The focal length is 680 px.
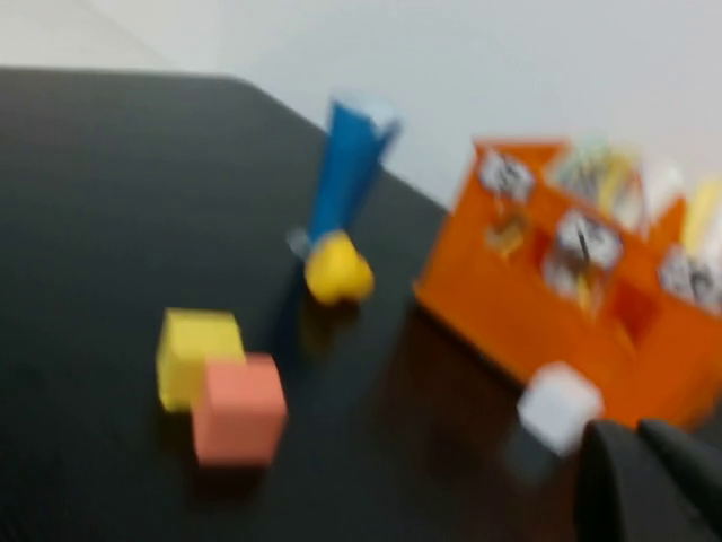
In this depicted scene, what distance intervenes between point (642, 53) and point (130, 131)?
17.57 inches

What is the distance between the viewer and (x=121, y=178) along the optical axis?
543mm

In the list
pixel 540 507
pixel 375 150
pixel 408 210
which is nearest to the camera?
pixel 540 507

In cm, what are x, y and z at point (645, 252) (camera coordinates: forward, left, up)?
(38.3, -16.0, 1.9)

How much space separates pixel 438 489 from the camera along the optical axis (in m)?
0.354

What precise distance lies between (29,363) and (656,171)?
1.262 ft

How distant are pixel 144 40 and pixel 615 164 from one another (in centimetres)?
65.9

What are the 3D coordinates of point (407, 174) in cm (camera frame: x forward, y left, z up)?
(75.8, -5.4, 12.4)

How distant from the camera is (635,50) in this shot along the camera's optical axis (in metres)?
0.566

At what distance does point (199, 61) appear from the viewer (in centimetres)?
92.3

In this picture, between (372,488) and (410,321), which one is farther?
(410,321)

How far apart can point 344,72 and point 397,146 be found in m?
0.114

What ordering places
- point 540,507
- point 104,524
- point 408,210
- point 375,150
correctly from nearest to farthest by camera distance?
point 104,524 < point 540,507 < point 375,150 < point 408,210

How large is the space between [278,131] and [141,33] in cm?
27.1

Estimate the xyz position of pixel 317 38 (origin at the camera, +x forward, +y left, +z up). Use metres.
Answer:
(0.812, 0.049, 0.291)

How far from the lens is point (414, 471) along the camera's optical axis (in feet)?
1.181

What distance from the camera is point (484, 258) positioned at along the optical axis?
465 millimetres

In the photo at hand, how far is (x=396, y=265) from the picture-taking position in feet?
1.836

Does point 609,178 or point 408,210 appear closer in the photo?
point 609,178

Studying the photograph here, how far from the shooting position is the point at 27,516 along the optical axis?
27.0 cm

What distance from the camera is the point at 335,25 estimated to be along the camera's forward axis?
2.586 ft

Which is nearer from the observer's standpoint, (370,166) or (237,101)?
(370,166)

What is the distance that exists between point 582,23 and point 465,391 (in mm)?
355
